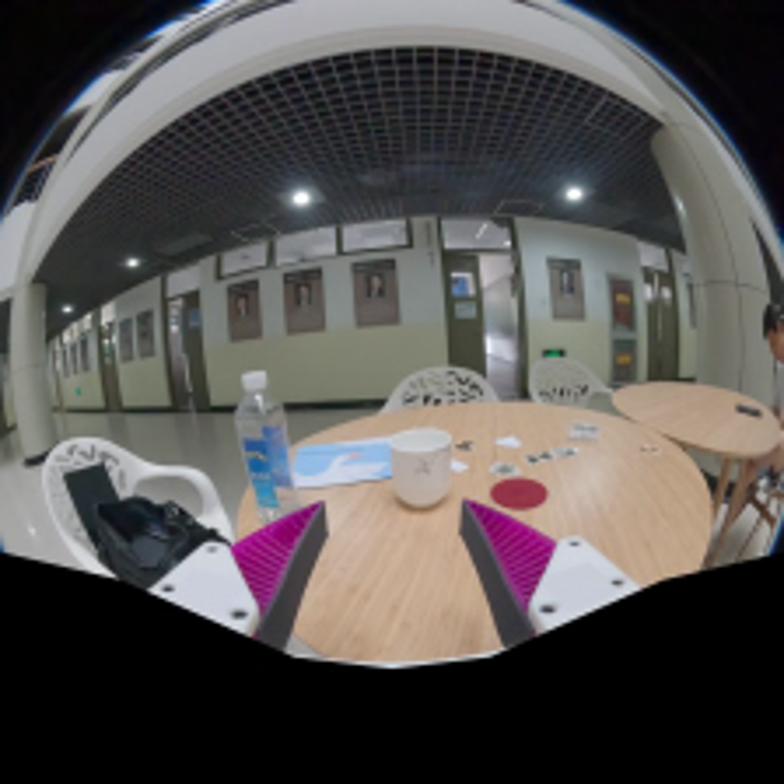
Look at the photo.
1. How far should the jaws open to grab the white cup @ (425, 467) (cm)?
Somewhere near 7.6 cm.
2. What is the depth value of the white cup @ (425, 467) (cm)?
That's 39.0 cm.
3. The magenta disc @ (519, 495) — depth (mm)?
Estimated at 419 mm.
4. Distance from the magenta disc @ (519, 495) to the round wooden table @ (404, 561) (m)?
Looks like 0.215 m.
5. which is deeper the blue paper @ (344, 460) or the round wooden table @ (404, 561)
The blue paper, it's more distant.
